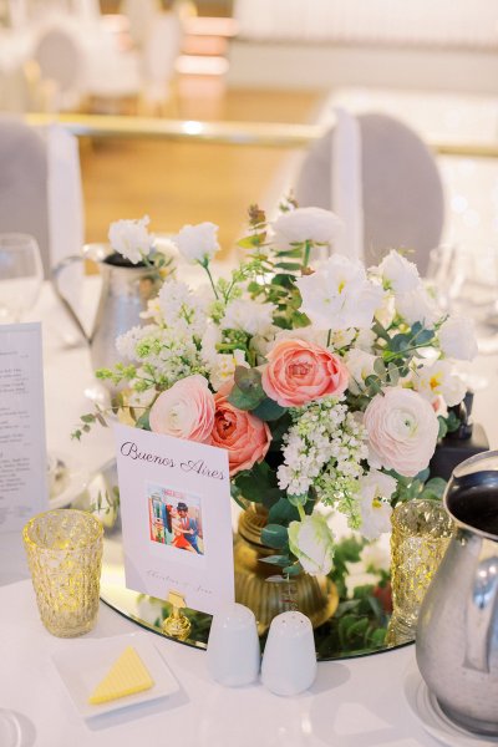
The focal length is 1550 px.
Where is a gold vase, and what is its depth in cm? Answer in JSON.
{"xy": [270, 578], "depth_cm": 147.9}
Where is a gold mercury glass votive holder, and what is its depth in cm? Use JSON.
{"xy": [415, 560], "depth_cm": 151.0}
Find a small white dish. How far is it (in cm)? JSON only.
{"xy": [98, 664], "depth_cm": 145.1}
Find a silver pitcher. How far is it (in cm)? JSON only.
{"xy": [111, 301], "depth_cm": 190.2}
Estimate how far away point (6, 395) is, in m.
1.61
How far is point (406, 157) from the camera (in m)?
2.83
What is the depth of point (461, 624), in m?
1.32
